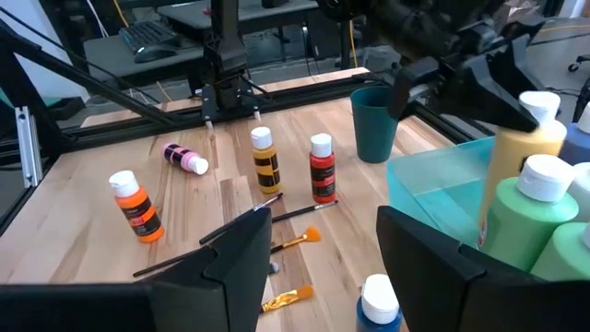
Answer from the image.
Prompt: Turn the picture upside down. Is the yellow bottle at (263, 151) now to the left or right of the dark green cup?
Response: right

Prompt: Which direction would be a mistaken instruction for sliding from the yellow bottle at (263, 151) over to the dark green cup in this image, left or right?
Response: left

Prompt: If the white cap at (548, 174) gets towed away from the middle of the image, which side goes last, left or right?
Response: left

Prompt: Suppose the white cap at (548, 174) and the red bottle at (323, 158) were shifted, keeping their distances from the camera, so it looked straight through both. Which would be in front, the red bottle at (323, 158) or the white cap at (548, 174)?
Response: the white cap

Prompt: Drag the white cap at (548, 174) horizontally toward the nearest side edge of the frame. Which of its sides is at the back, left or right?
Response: left

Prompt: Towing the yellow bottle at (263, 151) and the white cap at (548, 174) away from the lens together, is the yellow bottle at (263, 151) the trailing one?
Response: no

